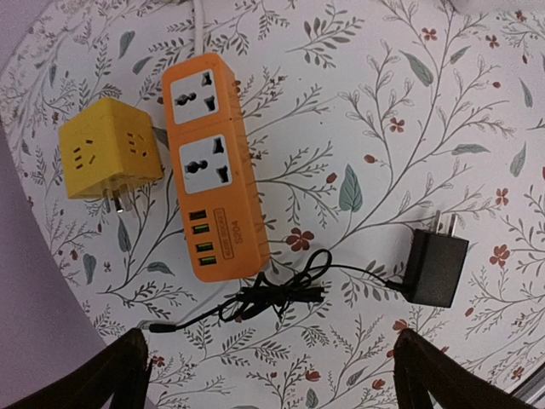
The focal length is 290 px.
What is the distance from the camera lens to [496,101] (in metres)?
0.174

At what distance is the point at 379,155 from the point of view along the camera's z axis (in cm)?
19.5

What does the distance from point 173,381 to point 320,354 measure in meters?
0.146

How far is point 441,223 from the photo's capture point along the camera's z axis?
187 mm

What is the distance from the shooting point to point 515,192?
173 millimetres

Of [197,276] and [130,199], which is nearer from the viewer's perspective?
[197,276]

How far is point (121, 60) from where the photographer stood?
0.236m

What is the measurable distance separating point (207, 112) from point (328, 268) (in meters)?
0.138

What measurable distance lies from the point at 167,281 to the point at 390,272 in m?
0.179

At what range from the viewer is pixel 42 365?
0.669 ft

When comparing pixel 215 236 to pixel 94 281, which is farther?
pixel 94 281

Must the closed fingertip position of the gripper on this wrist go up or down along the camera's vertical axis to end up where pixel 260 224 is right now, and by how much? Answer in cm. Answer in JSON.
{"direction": "up", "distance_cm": 3.6}

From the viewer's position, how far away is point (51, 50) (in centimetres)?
26.0

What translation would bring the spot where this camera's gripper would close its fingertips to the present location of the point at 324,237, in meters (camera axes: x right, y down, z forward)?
(0.039, -0.026, 0.112)

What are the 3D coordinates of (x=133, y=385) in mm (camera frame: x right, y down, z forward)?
(-47, 64, 79)

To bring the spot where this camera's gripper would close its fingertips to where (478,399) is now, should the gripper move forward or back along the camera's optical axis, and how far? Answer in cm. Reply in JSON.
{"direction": "back", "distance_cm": 4.5}

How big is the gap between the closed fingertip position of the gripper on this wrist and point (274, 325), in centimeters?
12.8

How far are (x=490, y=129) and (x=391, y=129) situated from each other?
3.35 inches

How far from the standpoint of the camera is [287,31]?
0.205 m

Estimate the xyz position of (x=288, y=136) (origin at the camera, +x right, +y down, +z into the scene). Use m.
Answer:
(0.013, -0.046, 0.208)

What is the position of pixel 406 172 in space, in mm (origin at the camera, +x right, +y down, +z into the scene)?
(98, -20, 192)

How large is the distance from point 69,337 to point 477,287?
0.411 metres

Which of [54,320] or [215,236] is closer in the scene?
[215,236]

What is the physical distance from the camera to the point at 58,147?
25.4 cm

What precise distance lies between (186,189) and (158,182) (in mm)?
53
